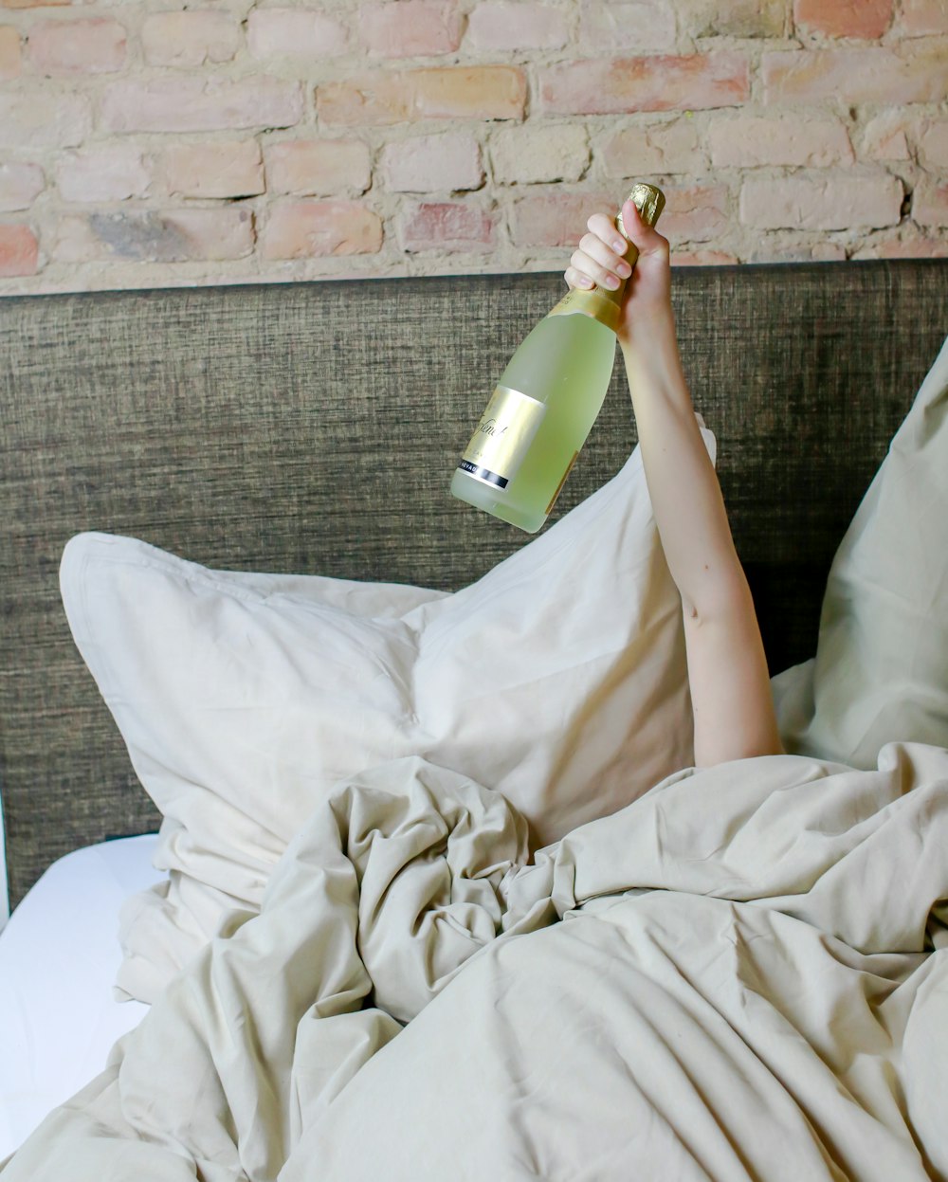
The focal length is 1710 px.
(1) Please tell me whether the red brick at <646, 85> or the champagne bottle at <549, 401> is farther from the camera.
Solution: It's the red brick.
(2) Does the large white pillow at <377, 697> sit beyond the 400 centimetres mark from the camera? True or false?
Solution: False
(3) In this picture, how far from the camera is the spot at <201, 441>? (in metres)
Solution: The camera is 1.854 metres from the spot at <201, 441>.
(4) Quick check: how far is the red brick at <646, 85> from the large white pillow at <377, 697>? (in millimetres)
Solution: Roughly 849 millimetres.
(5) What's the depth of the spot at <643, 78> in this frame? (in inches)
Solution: Somewhere near 79.3 inches.
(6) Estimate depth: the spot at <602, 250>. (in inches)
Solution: Approximately 55.9 inches.
